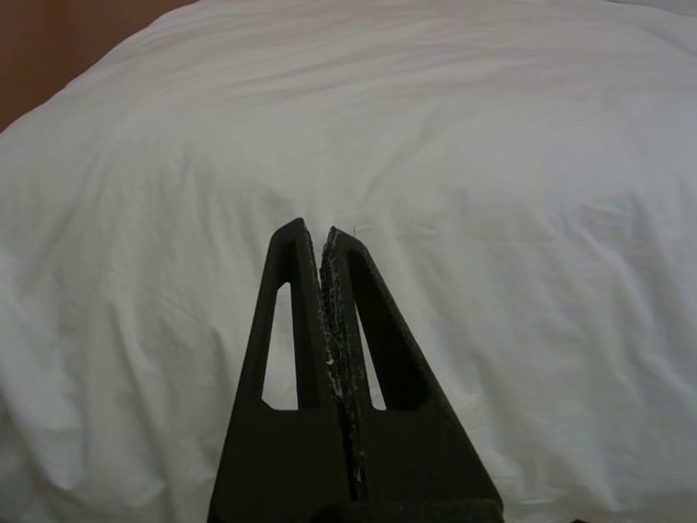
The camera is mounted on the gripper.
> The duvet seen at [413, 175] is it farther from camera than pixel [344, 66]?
no
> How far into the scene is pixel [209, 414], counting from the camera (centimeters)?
50.1 centimeters
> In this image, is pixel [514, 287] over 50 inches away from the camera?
no
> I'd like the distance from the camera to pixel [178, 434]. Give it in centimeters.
50.5 centimeters
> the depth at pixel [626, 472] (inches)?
23.2 inches
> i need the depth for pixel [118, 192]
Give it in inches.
19.5 inches
